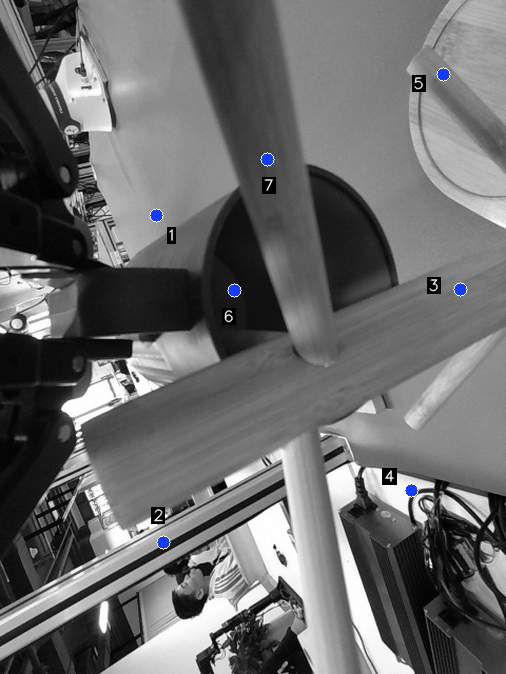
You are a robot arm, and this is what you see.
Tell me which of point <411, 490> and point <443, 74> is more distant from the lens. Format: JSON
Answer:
{"value": "point <411, 490>"}
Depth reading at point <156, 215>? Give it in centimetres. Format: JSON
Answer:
{"value_cm": 111.1}
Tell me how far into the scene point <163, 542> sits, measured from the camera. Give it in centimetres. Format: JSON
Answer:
{"value_cm": 51.8}
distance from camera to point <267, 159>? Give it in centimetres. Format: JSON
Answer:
{"value_cm": 5.7}
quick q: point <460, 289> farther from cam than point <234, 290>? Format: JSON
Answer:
{"value": false}
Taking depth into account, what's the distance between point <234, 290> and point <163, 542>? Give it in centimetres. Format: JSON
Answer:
{"value_cm": 44.0}
